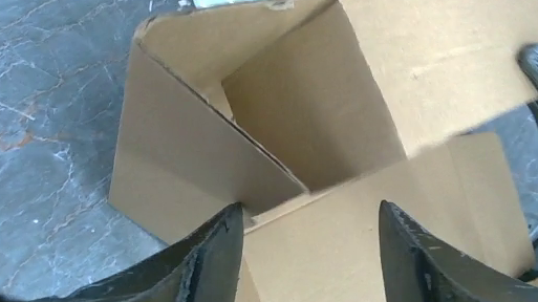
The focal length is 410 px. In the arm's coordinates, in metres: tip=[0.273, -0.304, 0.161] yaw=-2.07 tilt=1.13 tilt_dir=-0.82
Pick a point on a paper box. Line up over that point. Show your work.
Paper box: at (320, 105)
Going straight down, the gripper lands at: (186, 222)
Error right in the picture ≈ -0.001 m
Error up in the picture ≈ 0.039 m
Picture right, in the arm's axes = (cos(yaw), sin(yaw)) = (cos(-2.07), sin(-2.07)) = (-0.479, -0.878)
Picture up, in the arm's axes = (-sin(yaw), cos(yaw)) = (0.878, -0.479)
Move = error right × picture right + error up × picture up = -0.001 × (-0.479, -0.878) + 0.039 × (0.878, -0.479) = (0.035, -0.018) m
Target = tip + move = (0.273, -0.304) + (0.035, -0.018) = (0.308, -0.322) m
Distance to move = √(0.035² + (-0.018)²) = 0.039 m
Lined up to begin with (within 0.02 m)? 0.039 ≥ 0.02, so no
